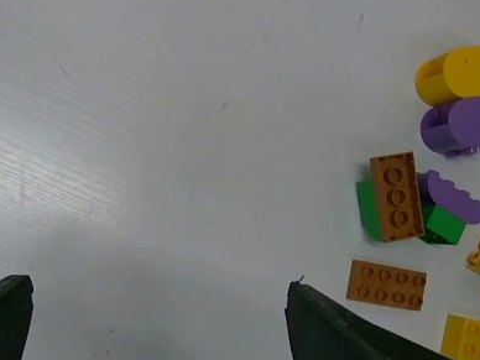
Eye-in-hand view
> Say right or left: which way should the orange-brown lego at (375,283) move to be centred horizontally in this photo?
Left
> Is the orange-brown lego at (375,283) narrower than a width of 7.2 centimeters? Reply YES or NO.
YES
